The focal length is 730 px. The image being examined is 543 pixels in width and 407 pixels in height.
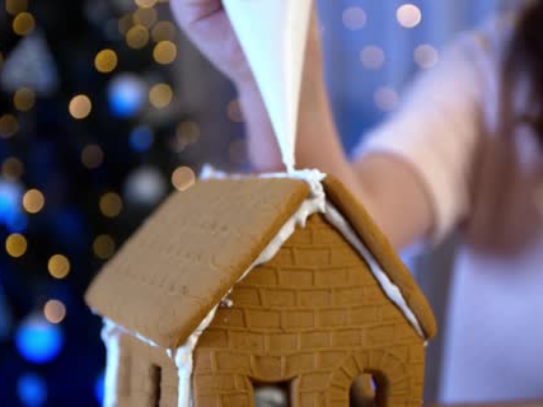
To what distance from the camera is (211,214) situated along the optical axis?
44 cm

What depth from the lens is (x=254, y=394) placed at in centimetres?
43

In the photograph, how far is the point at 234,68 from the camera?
20.4 inches

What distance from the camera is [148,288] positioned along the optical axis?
43 centimetres

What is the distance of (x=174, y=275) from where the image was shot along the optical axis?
1.36ft

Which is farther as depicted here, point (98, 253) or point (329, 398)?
point (98, 253)

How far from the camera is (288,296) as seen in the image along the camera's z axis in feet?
1.36

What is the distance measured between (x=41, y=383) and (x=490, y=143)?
110 cm

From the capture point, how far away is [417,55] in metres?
2.10

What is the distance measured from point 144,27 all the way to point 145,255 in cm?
136

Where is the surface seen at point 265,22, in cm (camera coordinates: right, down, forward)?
(0, -11, 42)

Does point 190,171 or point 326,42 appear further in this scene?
point 326,42

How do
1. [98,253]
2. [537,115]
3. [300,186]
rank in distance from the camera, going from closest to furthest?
[300,186], [537,115], [98,253]

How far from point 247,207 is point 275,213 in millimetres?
24

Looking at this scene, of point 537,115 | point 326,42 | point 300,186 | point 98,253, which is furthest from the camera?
point 326,42

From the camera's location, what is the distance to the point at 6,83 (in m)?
1.61

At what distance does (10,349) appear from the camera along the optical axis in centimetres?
163

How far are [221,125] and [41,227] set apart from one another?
0.78 metres

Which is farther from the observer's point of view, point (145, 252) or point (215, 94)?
point (215, 94)

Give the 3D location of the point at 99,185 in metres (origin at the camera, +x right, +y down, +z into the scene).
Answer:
(-0.38, -0.04, 1.61)

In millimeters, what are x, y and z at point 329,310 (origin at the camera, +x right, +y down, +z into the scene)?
(34, 62, 421)

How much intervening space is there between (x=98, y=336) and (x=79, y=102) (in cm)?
52

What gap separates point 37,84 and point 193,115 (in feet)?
1.22
